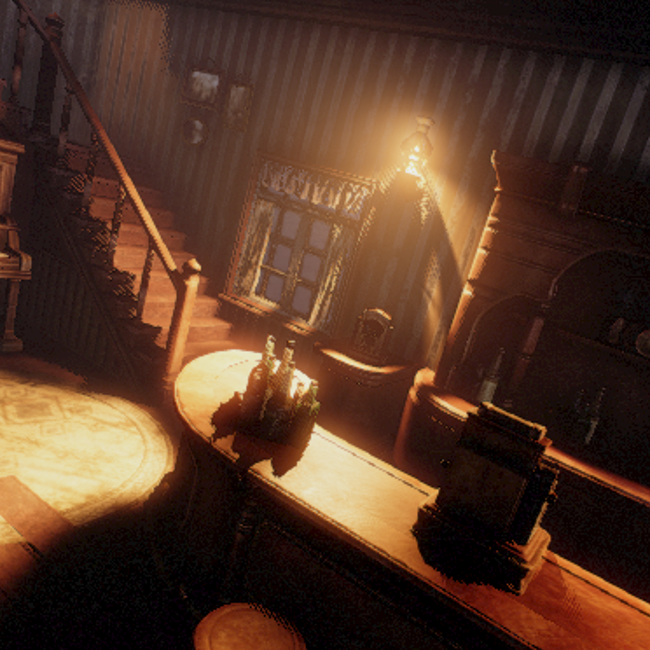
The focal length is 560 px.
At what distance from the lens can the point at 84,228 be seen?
5.69 meters

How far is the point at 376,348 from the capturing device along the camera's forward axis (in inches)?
187

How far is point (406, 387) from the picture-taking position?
516 centimetres

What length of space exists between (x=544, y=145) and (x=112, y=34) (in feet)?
18.7

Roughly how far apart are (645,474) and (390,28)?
4.30m

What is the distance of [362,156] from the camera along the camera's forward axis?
17.9 ft

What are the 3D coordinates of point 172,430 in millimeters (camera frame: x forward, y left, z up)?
(4764, 1276, -905)

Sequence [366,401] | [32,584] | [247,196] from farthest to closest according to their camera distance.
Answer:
[247,196] → [366,401] → [32,584]

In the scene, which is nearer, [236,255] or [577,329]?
[577,329]

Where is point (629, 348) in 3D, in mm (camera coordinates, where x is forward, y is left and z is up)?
(3910, -2211, -177)

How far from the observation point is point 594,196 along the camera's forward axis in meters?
3.89

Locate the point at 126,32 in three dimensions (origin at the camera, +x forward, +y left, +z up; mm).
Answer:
(7240, 2406, 3567)

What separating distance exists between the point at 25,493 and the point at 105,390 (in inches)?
70.8

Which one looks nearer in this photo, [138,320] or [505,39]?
[505,39]

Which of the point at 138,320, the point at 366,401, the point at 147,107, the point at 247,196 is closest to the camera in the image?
the point at 366,401

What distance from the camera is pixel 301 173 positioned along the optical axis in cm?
578

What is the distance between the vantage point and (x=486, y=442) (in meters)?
2.19

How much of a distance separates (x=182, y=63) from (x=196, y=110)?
594 mm

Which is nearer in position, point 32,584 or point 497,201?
point 32,584

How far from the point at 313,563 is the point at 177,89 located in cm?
603

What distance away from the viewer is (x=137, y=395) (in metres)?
5.26

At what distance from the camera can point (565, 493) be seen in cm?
368

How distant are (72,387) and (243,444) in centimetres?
299
